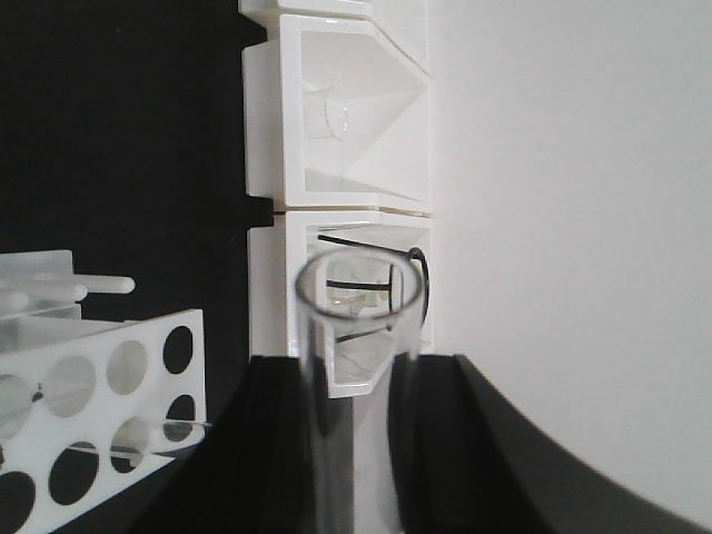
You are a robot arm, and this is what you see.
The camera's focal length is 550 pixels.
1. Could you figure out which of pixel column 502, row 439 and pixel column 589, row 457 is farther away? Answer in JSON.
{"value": "pixel column 589, row 457"}
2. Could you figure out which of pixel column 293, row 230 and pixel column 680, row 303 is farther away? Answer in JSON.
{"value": "pixel column 680, row 303"}
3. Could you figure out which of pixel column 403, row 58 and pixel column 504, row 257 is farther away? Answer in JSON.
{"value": "pixel column 504, row 257"}
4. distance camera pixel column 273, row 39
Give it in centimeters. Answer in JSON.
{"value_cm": 46.4}
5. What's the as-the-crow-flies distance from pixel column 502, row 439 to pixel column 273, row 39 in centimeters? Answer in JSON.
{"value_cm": 44.3}
